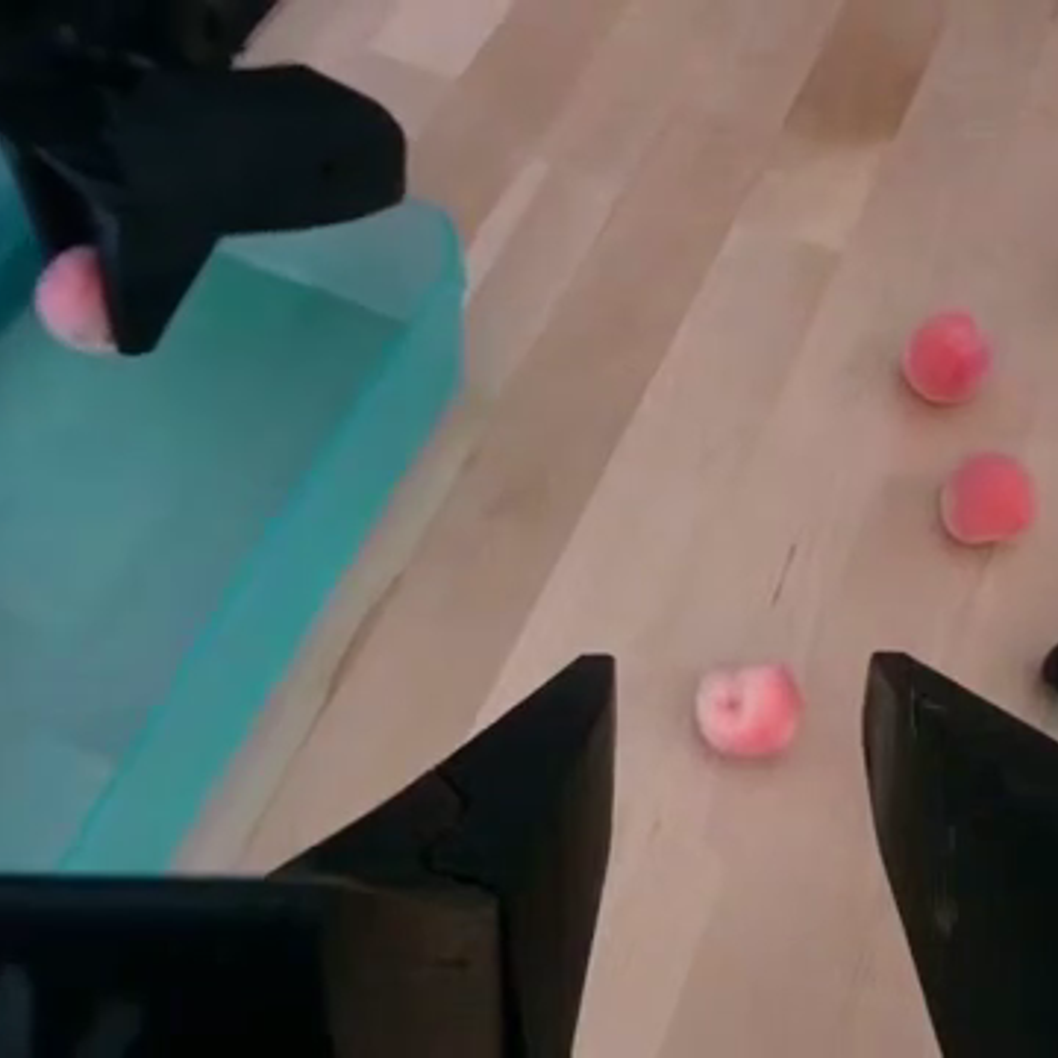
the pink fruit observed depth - 29 cm
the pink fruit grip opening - 3 cm
